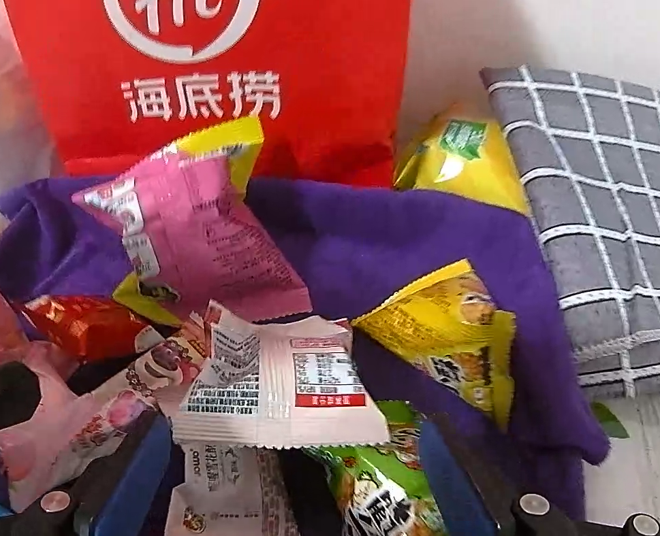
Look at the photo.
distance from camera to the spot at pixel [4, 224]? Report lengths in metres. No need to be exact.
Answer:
0.26 metres
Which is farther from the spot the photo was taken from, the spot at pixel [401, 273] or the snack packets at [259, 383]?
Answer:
the spot at pixel [401, 273]
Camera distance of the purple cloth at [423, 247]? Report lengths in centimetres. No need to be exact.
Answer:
24 centimetres
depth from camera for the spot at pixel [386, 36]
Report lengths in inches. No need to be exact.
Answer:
7 inches
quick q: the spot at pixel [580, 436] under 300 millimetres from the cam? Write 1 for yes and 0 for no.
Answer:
1
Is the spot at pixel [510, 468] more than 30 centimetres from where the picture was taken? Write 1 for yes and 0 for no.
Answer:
0
